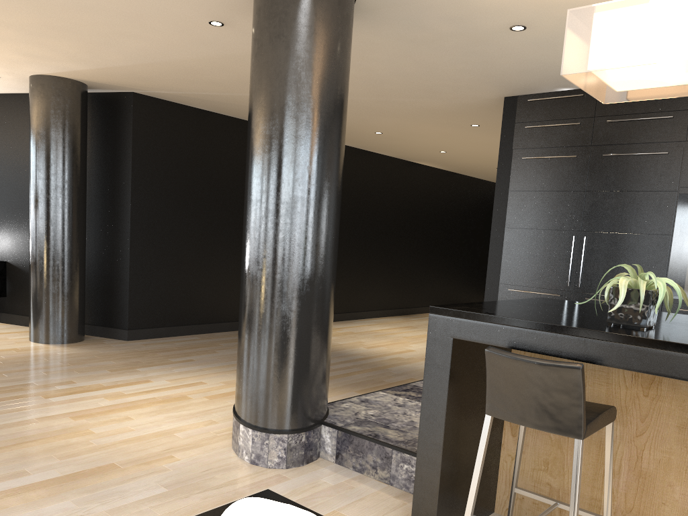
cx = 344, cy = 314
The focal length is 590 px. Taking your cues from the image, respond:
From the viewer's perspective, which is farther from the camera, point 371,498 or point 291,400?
point 291,400

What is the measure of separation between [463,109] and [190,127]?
3.16m

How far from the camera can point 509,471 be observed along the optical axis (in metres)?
2.95

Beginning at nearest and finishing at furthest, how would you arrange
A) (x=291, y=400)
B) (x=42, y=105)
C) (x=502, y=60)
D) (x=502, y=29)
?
1. (x=291, y=400)
2. (x=502, y=29)
3. (x=502, y=60)
4. (x=42, y=105)

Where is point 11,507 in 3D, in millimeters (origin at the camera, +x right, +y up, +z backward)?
(-1525, -885, -2723)

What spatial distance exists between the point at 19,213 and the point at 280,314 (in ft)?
17.5

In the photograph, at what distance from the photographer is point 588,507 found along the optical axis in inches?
107

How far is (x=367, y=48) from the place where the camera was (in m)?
4.42

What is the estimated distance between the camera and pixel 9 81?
634cm

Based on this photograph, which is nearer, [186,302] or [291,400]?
[291,400]

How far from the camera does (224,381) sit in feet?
17.1

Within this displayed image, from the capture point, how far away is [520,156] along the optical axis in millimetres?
5447

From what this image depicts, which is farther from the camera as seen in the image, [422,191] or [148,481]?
[422,191]

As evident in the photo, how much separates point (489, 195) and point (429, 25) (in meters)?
9.21

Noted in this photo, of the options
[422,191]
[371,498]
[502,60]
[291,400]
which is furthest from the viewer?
[422,191]

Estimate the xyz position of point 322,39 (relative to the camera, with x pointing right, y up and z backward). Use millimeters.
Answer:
(-112, 1454, -3130)

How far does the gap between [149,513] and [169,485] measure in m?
0.32

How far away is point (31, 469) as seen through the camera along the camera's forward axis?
10.3 feet

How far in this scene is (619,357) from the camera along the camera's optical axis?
2.03 meters

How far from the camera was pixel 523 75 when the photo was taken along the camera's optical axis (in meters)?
4.83

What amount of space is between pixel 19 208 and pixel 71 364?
2.71 meters

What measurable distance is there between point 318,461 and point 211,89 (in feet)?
13.8

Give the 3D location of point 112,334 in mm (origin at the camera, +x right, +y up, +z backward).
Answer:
(-2650, -230, -6791)
